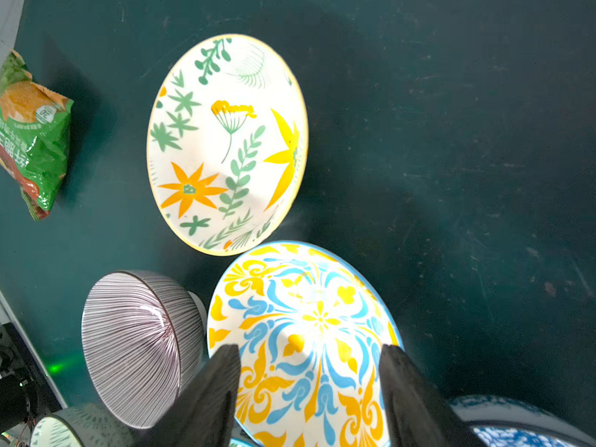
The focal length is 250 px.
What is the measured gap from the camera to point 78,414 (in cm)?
24.9

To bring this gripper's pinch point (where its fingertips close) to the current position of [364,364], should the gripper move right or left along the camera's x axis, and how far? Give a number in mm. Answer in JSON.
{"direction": "right", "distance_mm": 38}

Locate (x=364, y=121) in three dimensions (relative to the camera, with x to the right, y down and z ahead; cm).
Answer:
(4.8, -6.8, 17.7)

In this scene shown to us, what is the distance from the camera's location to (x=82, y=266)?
1.025ft

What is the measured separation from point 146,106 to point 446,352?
33.2 centimetres

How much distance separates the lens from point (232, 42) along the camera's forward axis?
0.148 meters

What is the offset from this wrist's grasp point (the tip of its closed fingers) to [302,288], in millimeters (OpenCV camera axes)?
(2, -11, 64)

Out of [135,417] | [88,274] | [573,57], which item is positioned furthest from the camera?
[88,274]

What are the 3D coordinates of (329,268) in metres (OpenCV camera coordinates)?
(0.018, 0.024, 0.142)

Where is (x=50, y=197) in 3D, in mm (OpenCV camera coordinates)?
(-297, -29, 301)

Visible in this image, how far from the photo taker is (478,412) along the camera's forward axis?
11.9 centimetres

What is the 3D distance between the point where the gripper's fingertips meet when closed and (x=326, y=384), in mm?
80

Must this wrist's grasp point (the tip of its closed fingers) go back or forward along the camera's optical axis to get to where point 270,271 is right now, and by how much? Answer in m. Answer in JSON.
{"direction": "forward", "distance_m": 0.060}

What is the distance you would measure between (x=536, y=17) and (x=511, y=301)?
15.2 centimetres

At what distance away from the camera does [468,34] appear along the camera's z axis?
5.95 inches

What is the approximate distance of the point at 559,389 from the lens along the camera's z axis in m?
0.142

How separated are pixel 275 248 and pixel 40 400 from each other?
44.9 cm

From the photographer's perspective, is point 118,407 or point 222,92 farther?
point 118,407

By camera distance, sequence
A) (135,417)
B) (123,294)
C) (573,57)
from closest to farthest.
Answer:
(573,57), (135,417), (123,294)

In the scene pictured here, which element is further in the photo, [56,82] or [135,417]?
[56,82]

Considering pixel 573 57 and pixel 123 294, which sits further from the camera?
pixel 123 294

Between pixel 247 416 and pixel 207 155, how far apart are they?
0.527 feet

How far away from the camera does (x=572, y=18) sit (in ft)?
0.437

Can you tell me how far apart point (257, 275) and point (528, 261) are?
0.524ft

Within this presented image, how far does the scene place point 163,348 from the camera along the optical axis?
22.1 cm

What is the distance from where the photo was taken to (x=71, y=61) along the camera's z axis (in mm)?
307

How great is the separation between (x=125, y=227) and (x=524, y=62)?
0.361 m
